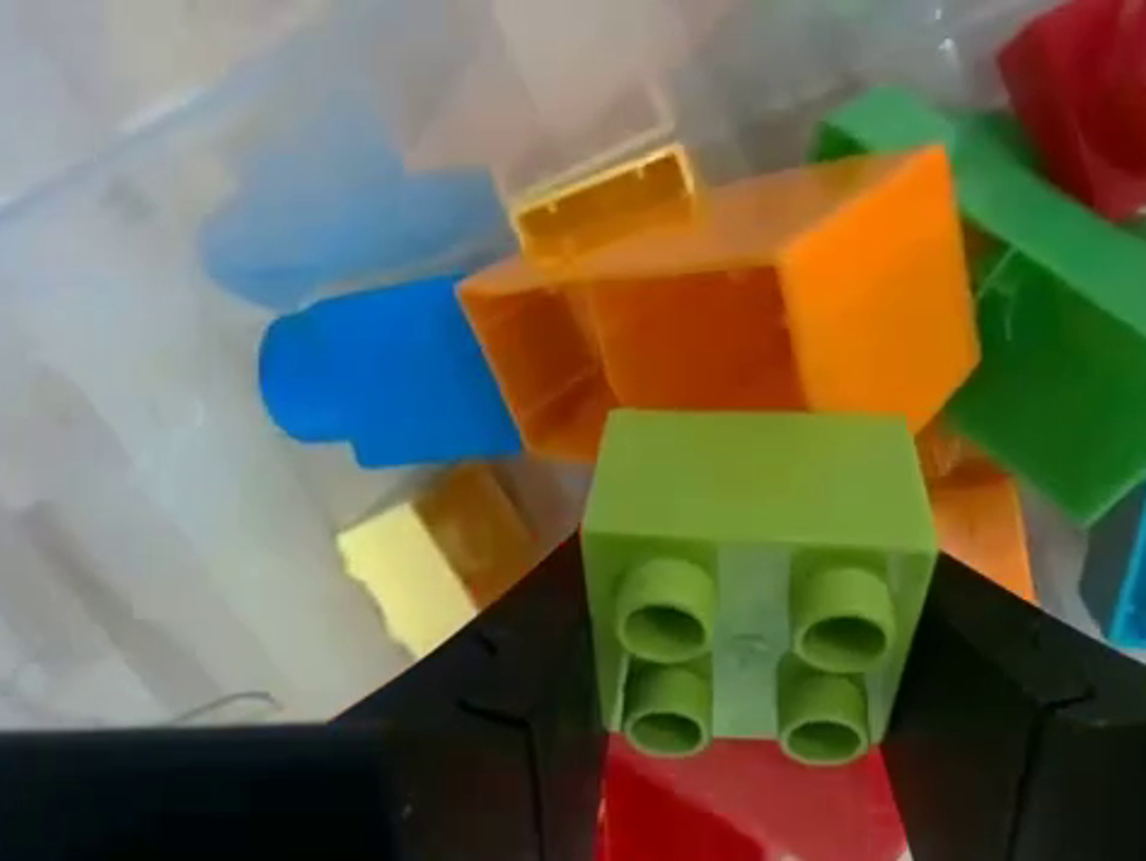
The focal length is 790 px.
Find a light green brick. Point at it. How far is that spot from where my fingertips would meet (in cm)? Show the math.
Where the fingertips would meet: at (748, 567), depth ≈ 10.9 cm
Light green brick: at (757, 521), depth ≈ 7.5 cm
Forward = object depth − fingertip depth = 7.5 − 10.9 = -3.4 cm
Right of the fingertips ≈ -0.2 cm
Down from the fingertips ≈ -1.0 cm
Distance = √(forward² + right² + down²) = √((-3.4)² + (-0.2)² + (-1.0)²) = 3.5 cm
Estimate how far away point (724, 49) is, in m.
0.140
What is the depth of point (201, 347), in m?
0.177
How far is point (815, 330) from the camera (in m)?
0.085
